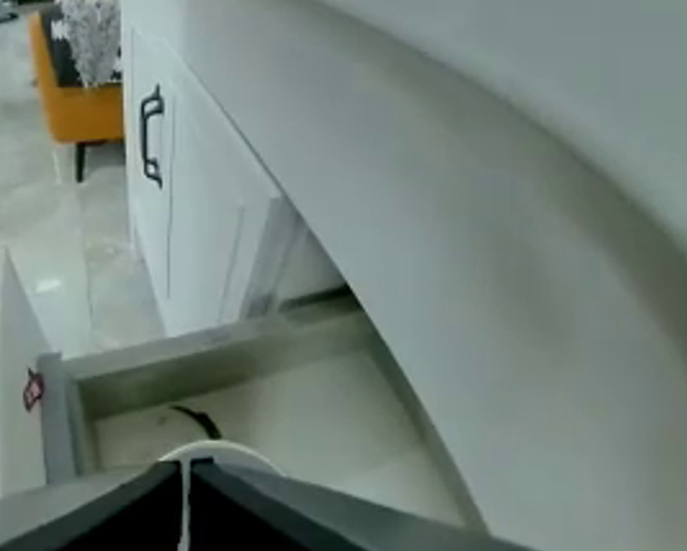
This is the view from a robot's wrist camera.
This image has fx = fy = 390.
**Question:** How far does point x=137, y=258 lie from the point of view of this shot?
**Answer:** The distance from the camera to point x=137, y=258 is 91 cm.

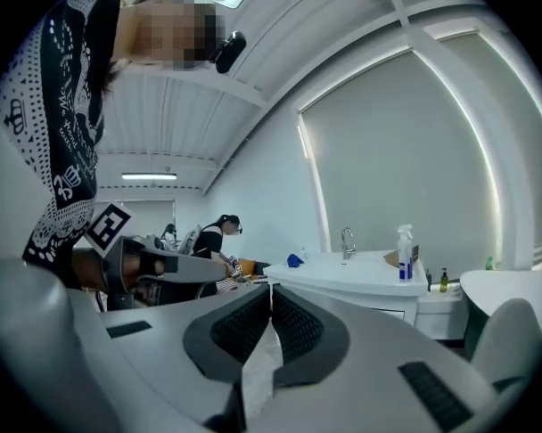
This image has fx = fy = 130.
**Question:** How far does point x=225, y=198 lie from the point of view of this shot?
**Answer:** The distance from the camera to point x=225, y=198 is 295 cm.

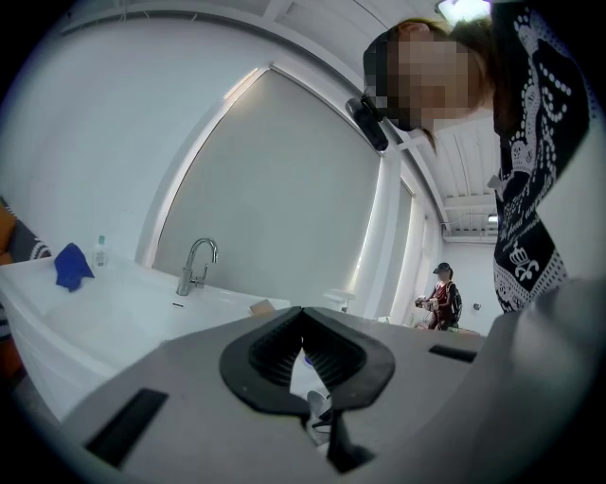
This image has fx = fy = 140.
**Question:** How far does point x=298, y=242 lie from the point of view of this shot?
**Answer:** The distance from the camera to point x=298, y=242 is 101 cm.

